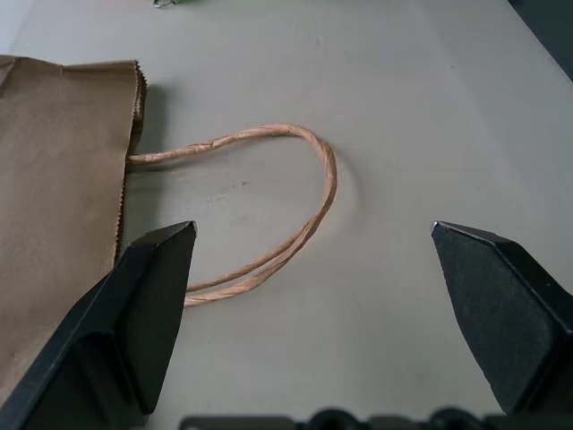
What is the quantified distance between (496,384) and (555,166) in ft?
0.362

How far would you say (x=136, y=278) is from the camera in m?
0.067

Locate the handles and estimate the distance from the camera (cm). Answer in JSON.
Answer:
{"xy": [330, 185], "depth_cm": 15.2}

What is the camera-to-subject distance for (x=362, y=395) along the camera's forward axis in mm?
109

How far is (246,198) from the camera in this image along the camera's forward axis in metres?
0.157

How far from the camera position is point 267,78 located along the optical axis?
19.4 cm

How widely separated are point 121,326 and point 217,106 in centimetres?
15.0

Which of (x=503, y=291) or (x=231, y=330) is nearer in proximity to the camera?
(x=503, y=291)

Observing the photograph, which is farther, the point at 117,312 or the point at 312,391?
the point at 312,391

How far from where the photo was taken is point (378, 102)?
17.3 cm

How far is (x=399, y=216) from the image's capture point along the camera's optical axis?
14.1cm

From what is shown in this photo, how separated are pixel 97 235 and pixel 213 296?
60mm

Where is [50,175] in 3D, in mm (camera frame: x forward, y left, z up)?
(163, 112, 20)

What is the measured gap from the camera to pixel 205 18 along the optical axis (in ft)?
0.762

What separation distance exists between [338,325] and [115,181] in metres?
0.120

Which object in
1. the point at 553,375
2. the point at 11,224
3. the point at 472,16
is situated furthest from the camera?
the point at 472,16

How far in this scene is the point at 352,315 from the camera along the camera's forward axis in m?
0.123

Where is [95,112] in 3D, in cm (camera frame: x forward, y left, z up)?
(18.3, 10.2, 5.6)
